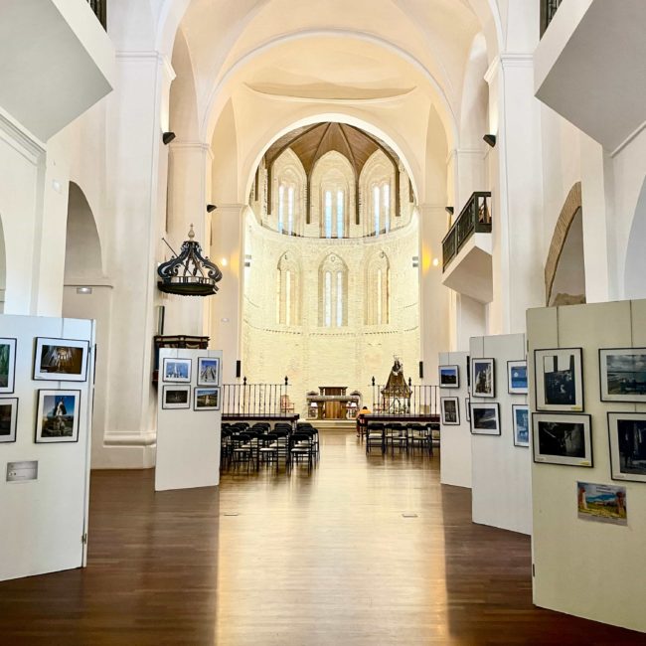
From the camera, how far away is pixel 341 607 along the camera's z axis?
425 cm

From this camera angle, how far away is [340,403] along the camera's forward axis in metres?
27.1

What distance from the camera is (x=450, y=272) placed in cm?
1496

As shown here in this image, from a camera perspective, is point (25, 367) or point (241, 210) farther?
point (241, 210)

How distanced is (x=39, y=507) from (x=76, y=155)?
657 cm

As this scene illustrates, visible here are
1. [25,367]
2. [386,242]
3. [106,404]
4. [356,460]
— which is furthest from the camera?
[386,242]

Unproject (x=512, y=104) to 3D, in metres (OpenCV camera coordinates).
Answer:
(3.18, -3.67, 11.07)

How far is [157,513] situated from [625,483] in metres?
5.05

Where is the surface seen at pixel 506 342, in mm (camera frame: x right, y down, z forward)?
(1999, 211, 7180)

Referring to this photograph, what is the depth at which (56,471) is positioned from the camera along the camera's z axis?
530 cm

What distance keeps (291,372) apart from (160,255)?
60.6 feet

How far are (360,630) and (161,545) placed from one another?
2.65 metres

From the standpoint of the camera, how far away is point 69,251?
36.7ft

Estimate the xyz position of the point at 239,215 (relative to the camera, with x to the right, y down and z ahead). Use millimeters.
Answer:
(-2689, -3453, 21094)

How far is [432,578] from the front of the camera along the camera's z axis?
491 cm

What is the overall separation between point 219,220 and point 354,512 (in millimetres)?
15095

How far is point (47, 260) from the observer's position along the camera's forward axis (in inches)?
299

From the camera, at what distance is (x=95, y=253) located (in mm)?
11141

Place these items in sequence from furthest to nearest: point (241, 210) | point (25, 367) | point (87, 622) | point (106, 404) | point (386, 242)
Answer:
point (386, 242) > point (241, 210) > point (106, 404) > point (25, 367) > point (87, 622)

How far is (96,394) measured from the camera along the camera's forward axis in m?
11.0

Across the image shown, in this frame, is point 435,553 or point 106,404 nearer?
point 435,553

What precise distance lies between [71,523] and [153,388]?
635 cm

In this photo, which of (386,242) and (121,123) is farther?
(386,242)
